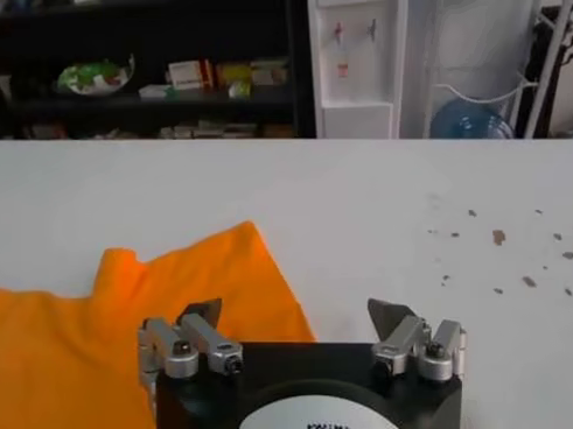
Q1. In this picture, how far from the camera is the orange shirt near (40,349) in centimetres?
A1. Around 24.9 cm

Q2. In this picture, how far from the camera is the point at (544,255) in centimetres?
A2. Around 26.8 cm

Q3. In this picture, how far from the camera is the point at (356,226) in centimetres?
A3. Around 31.4 cm

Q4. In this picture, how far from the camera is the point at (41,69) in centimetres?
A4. Around 190.5 cm

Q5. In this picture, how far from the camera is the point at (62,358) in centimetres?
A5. Around 24.1 cm

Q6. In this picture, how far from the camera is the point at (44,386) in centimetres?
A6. Around 22.6 cm

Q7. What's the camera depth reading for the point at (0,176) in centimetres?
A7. Around 46.1 cm

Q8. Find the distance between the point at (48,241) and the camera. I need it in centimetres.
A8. Around 34.3 cm

